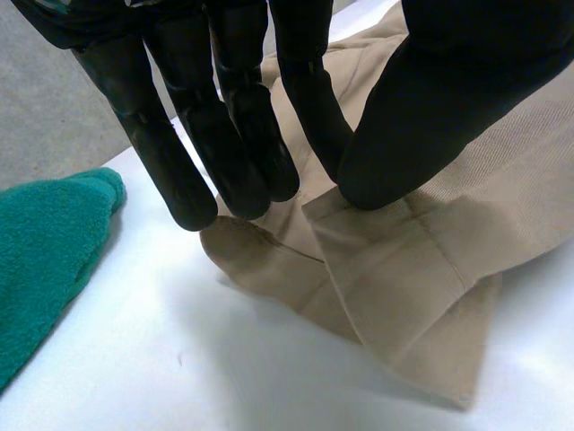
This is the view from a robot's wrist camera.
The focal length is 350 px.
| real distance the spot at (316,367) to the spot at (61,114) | 596 millimetres |
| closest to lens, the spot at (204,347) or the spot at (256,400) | the spot at (256,400) |
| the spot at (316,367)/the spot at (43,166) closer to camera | the spot at (316,367) |
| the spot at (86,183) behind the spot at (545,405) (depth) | 210 millimetres |
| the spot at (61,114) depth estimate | 555 millimetres |
